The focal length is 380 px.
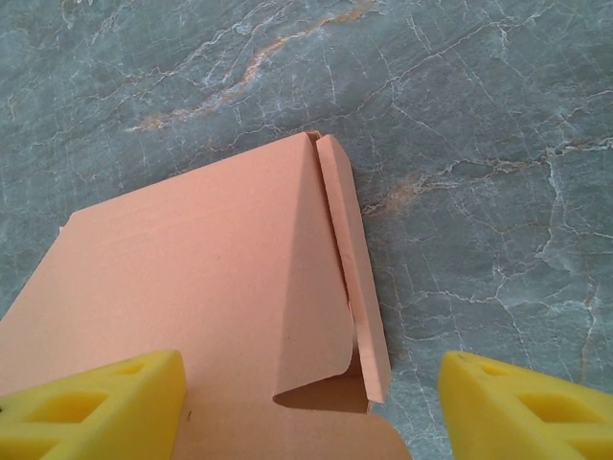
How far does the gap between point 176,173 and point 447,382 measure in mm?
192

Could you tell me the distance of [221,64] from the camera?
222 millimetres

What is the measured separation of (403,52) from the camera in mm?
180

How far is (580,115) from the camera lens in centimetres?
14.9

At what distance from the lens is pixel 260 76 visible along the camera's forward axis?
211mm

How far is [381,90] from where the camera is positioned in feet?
0.599

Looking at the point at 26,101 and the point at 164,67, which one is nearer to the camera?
the point at 164,67

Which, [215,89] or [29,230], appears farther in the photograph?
[29,230]

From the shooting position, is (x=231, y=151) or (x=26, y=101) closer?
(x=231, y=151)

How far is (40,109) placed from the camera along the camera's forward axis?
28.5 cm

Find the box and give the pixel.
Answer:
(192,278)

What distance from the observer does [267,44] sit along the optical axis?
0.691ft

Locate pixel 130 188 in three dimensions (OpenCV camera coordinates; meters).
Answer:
(-0.116, -0.025, 0.241)

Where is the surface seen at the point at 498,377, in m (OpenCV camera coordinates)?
(0.038, 0.030, 0.075)

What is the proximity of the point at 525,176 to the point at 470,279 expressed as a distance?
0.048 m

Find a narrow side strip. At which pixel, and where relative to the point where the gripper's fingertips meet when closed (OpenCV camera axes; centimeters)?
[350,278], offset (1.5, -1.6, 4.7)

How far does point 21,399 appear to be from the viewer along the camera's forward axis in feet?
0.220

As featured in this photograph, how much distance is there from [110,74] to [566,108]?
0.273 metres

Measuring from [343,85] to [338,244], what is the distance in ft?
0.302
